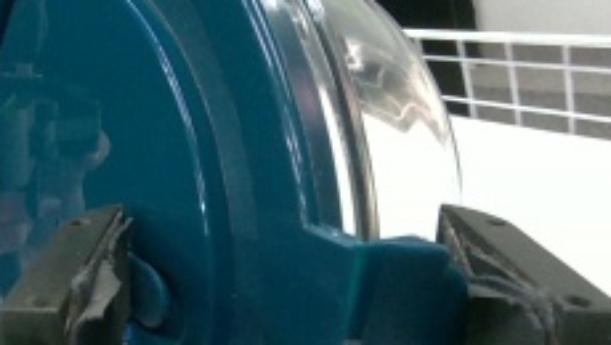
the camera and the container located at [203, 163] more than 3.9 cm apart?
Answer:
Yep.
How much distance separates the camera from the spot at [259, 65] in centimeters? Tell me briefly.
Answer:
It's roughly 7.8 cm from the lens.
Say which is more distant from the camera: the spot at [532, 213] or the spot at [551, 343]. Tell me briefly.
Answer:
The spot at [532, 213] lies farther out.
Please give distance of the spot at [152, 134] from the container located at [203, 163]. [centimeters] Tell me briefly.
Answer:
~1.5 cm
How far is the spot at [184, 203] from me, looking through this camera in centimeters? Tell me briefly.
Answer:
Approximately 8.9 cm.
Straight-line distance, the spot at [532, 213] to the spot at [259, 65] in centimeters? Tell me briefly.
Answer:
roughly 50.2 cm
